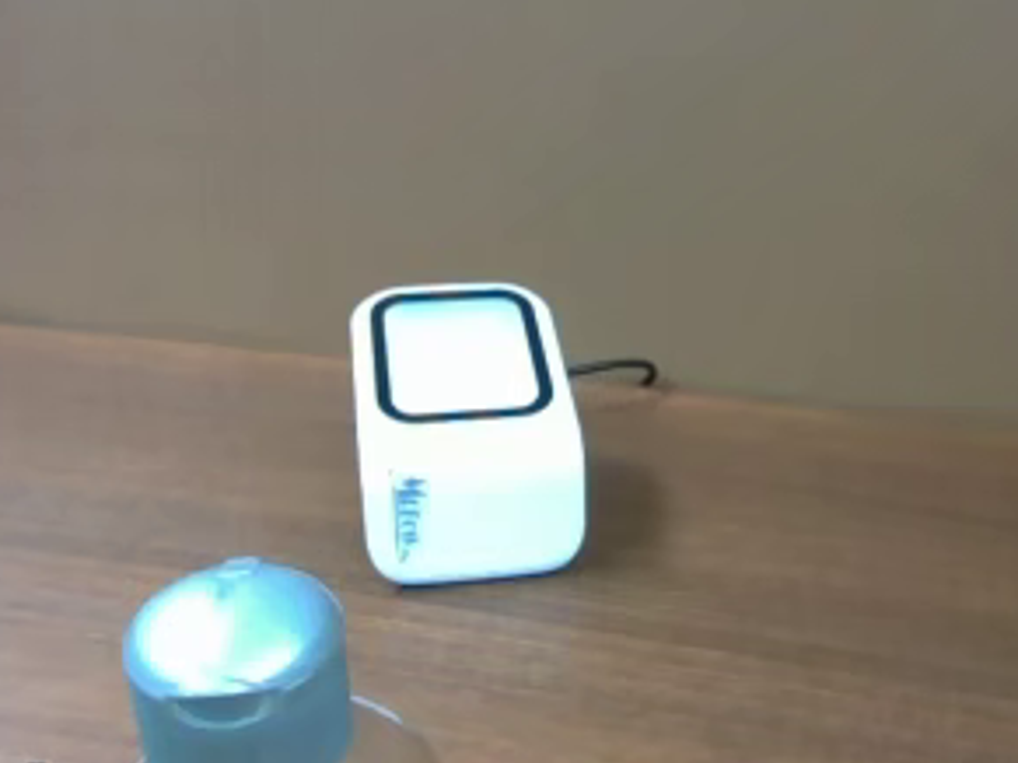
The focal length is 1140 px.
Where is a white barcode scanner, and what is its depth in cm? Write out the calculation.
Pixel: (467, 421)
Endpoints: (357, 440), (574, 423)
Apparent size = sqrt((574 - 357)^2 + (440 - 423)^2) = 218 px
Physical size: about 8.8 cm
Depth = focal length * physical size / apparent size = 1140 * 8.8 / 218 = 46.0 cm
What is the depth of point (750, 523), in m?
0.520
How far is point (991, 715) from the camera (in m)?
0.402
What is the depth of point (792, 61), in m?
0.570
